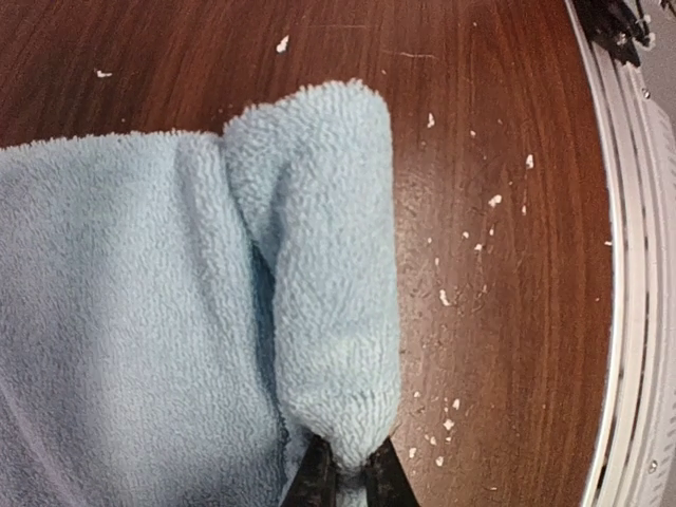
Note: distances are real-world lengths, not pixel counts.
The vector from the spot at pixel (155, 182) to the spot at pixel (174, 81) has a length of 4.4cm.
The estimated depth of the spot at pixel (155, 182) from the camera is 8.7cm.
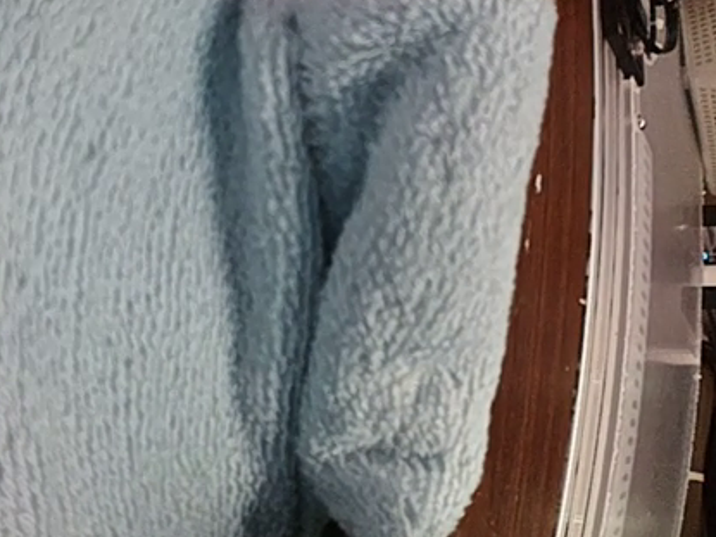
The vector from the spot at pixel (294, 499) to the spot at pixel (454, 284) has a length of 4.3cm.
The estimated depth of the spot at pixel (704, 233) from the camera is 66.4cm.
